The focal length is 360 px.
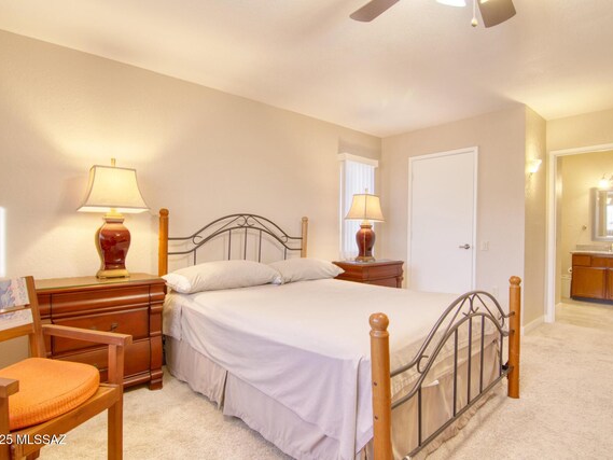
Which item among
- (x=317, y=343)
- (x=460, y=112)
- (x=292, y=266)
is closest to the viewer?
(x=317, y=343)

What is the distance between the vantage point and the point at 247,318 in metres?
1.99

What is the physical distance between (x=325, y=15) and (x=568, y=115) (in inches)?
139

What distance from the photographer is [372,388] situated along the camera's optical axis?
4.24ft

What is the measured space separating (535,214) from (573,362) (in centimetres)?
171

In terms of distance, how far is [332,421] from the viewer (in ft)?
4.74

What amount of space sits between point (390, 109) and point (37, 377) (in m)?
3.66

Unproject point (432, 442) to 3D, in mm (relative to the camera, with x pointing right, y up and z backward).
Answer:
(628, -1055, -1745)

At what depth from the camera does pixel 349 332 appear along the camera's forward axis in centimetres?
161

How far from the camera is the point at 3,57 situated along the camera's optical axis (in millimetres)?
2389

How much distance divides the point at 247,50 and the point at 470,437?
2.89 metres

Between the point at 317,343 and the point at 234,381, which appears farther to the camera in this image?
the point at 234,381

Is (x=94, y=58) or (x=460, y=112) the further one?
(x=460, y=112)

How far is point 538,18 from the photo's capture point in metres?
2.18

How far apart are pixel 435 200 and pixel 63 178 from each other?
12.8 ft

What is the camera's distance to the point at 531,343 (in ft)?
11.5

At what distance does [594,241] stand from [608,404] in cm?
457

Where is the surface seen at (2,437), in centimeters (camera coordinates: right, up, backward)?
(-96, -66, -115)

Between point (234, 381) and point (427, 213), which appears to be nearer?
point (234, 381)

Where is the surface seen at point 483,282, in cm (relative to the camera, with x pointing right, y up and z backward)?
(205, -61, -404)

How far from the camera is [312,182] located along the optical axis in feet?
13.6

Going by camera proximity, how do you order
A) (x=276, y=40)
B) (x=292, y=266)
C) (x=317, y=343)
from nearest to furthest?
(x=317, y=343) → (x=276, y=40) → (x=292, y=266)

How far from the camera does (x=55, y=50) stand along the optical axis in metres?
2.57
